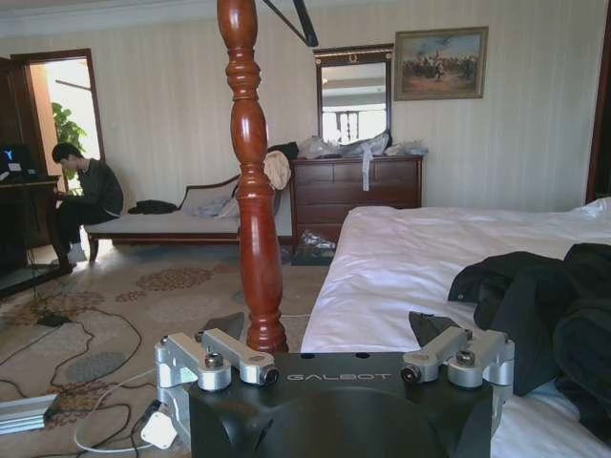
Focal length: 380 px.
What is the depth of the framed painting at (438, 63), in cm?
343.3
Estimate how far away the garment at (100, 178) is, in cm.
357.0
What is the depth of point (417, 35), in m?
3.475
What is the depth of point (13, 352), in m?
1.862
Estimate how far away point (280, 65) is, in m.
3.718
